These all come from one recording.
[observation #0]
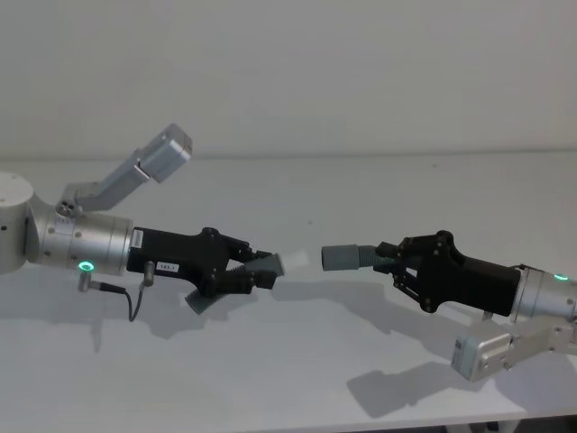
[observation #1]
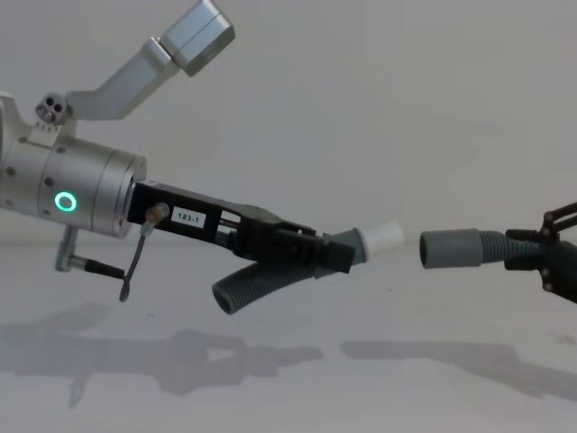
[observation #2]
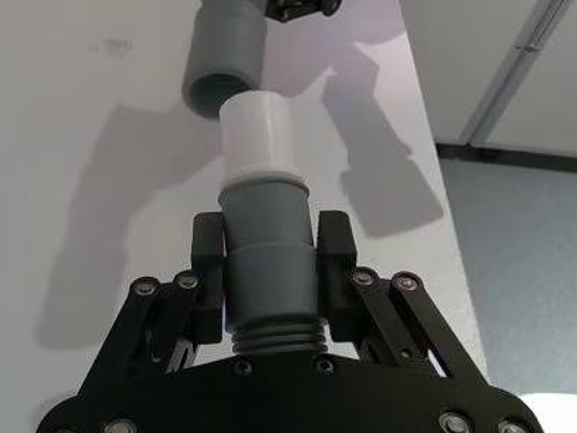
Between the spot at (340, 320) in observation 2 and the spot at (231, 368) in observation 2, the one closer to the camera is the spot at (231, 368) in observation 2.
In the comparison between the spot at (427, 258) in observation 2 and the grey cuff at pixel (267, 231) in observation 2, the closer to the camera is the grey cuff at pixel (267, 231) in observation 2.
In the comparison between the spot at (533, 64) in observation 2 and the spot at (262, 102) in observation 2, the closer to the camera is the spot at (262, 102) in observation 2.
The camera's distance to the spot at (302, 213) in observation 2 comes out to 0.173 meters.
